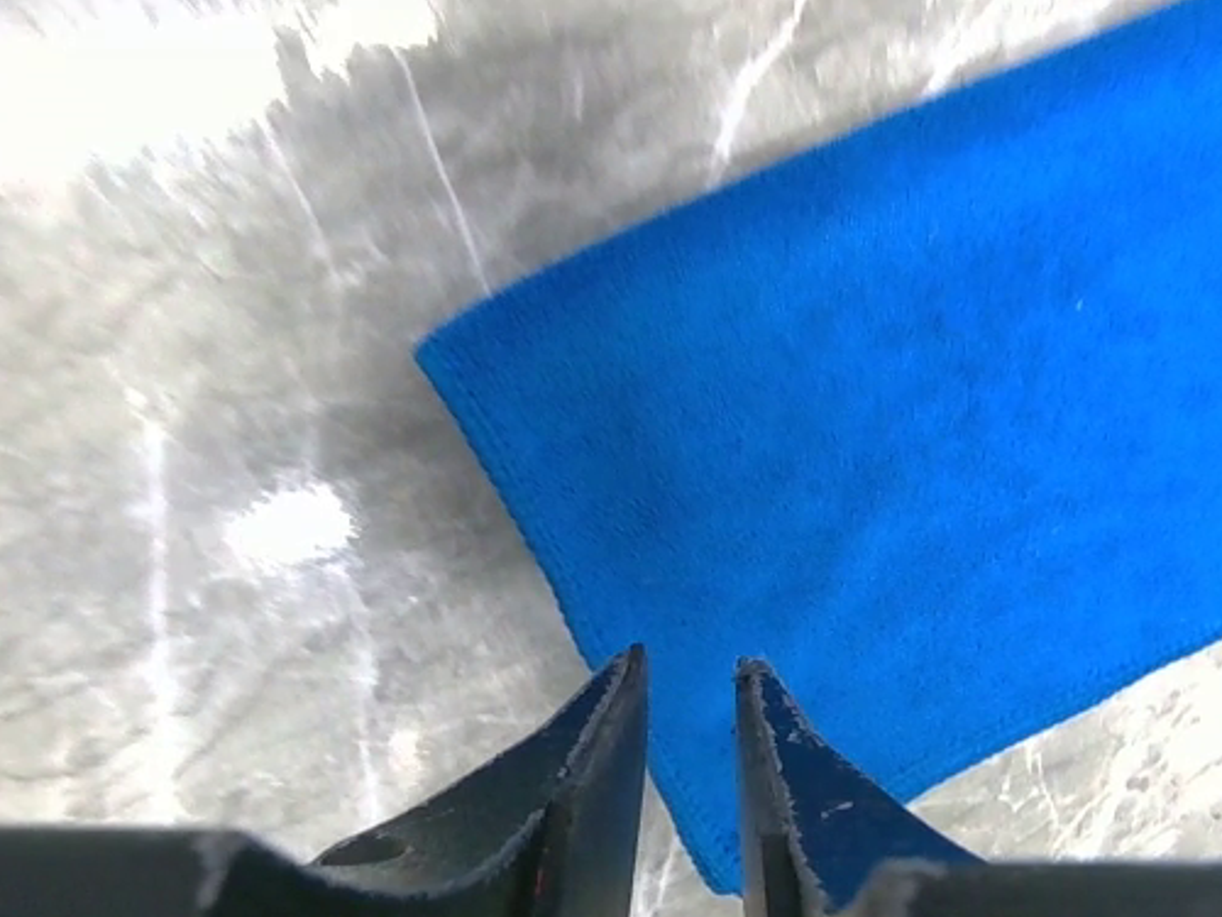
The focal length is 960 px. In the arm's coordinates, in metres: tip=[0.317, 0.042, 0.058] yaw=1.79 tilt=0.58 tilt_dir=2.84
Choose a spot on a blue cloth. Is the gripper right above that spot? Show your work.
Blue cloth: at (971, 412)
Spot straight below the gripper: (626, 566)
Gap right in the picture ≈ 0.073 m
Gap up in the picture ≈ 0.028 m
Picture right, in the arm's axes = (cos(yaw), sin(yaw)) = (cos(1.79), sin(1.79)) = (-0.217, 0.976)
Picture up, in the arm's axes = (-sin(yaw), cos(yaw)) = (-0.976, -0.217)
Move = gap right * picture right + gap up * picture up = 0.073 * (-0.217, 0.976) + 0.028 * (-0.976, -0.217) = (-0.043, 0.065) m
New position = tip + move = (0.317, 0.042) + (-0.043, 0.065) = (0.274, 0.107) m
Length of the move = sqrt((-0.043)^2 + 0.065^2) = 0.078 m
Lined up (within 0.02 m)? 0.078 >= 0.02, so no
